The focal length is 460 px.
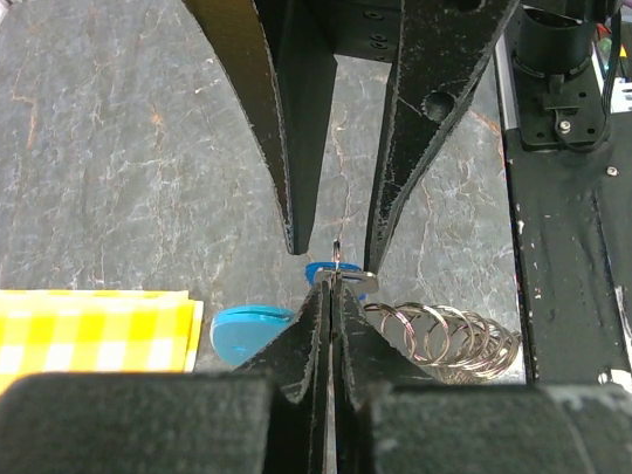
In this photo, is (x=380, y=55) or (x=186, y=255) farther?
(x=186, y=255)

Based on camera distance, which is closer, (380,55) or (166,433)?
(166,433)

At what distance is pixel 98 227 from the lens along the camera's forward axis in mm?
471

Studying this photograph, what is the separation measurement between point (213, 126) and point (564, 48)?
13.50 inches

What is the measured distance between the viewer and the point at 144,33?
0.61m

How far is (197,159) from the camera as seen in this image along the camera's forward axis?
480 mm

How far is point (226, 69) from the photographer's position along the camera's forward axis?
4.75 inches

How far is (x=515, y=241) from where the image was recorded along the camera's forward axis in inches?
14.17

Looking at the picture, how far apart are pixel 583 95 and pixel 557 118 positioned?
0.04m

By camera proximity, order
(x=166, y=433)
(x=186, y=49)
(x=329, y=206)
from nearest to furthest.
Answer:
(x=166, y=433) < (x=329, y=206) < (x=186, y=49)

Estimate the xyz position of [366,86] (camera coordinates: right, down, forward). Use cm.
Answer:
(5.2, -15.5, 46.7)

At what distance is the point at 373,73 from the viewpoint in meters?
0.47

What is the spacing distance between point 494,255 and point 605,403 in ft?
1.13

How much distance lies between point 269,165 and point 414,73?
2.30 inches

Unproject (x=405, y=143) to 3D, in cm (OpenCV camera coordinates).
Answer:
(2.4, -2.5, 12.3)

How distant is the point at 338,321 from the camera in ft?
0.36

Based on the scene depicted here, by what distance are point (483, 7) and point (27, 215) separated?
1.791 ft

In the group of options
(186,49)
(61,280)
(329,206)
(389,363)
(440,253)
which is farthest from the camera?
(186,49)

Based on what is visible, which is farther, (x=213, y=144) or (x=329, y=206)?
(x=213, y=144)

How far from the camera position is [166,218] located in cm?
45.5

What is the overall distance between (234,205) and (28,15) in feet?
1.74

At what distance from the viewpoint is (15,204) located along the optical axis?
519mm

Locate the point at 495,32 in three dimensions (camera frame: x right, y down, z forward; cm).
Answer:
(3.4, -3.9, 8.5)
